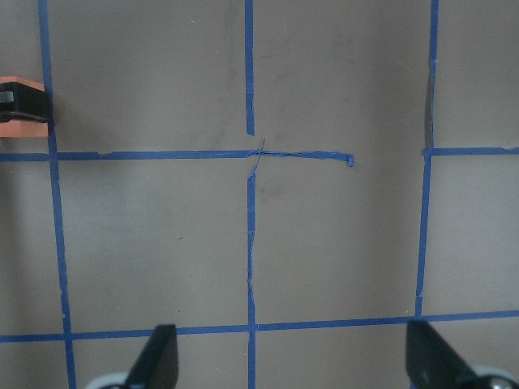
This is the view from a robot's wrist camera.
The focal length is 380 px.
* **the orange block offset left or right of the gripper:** 27.7 centimeters to the left
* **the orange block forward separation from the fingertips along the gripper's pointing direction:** 24.9 centimeters
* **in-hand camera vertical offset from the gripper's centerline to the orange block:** 10.4 centimeters up
